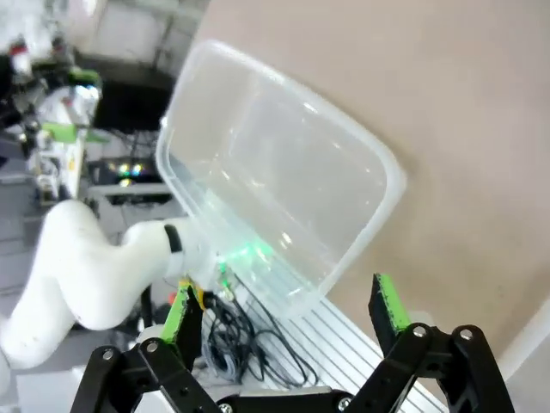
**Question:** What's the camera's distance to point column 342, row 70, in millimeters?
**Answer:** about 353mm

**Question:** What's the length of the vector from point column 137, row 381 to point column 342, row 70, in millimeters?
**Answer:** about 375mm

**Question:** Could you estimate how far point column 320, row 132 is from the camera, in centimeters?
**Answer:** about 38cm

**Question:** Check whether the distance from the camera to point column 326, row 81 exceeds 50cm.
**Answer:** nope

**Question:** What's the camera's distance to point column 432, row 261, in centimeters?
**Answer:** about 30cm

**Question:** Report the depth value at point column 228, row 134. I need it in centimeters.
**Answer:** about 49cm

